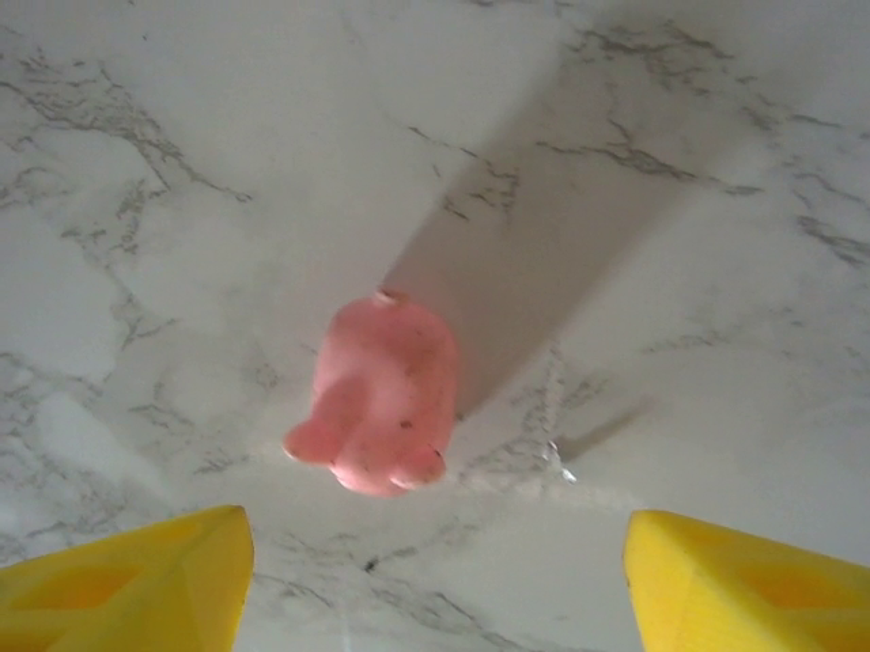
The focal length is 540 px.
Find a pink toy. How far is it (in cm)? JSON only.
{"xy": [378, 427], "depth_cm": 10.7}
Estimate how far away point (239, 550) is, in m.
0.090
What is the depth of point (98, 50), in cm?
12.5
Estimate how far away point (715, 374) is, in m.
0.120
